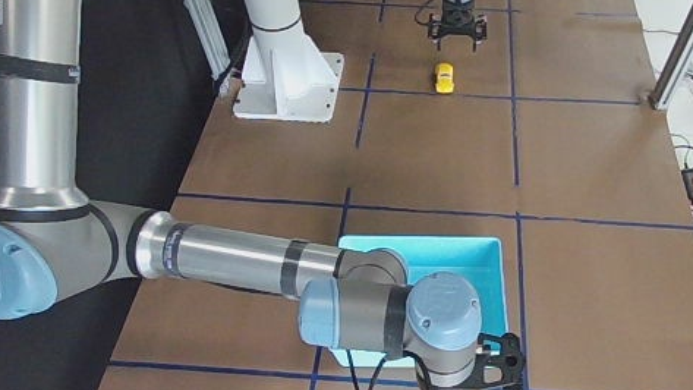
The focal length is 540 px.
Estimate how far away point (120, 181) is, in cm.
119.9
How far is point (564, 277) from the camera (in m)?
1.150
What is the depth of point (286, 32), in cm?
129.3
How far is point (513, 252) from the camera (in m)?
1.183
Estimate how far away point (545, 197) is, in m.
1.271
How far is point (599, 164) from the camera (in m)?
1.329
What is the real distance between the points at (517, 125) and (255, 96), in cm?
69.9
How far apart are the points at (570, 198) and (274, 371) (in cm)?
75.7
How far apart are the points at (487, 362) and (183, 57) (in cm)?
123.7
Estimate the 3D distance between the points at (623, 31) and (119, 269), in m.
1.516
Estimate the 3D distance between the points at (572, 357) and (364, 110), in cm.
81.5
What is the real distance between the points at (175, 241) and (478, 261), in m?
0.629
